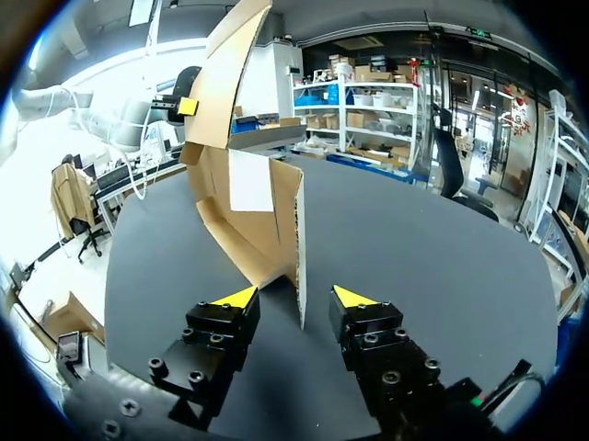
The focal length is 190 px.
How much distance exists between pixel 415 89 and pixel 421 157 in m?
0.928

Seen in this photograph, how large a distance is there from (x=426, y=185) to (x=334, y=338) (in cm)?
251.3

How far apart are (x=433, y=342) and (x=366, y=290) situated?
0.099 metres

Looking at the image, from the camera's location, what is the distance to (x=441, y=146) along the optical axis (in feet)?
3.110

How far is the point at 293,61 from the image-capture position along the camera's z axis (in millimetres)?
2905

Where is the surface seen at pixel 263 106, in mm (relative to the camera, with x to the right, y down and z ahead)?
(-635, -2220, 3243)

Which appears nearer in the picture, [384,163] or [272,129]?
[272,129]

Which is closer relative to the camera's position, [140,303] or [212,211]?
[140,303]

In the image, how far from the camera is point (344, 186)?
1.504 feet

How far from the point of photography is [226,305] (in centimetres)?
8.1

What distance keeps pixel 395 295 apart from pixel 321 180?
1.198 ft

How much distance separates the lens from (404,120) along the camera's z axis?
2063 millimetres

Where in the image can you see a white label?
[251, 180]

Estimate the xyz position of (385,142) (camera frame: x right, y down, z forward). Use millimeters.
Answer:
(1299, -1145, 2469)

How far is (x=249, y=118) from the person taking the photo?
208.7 centimetres

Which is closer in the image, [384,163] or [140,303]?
[140,303]

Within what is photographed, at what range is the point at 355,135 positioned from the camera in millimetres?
2767

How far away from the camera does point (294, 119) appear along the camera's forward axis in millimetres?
2309
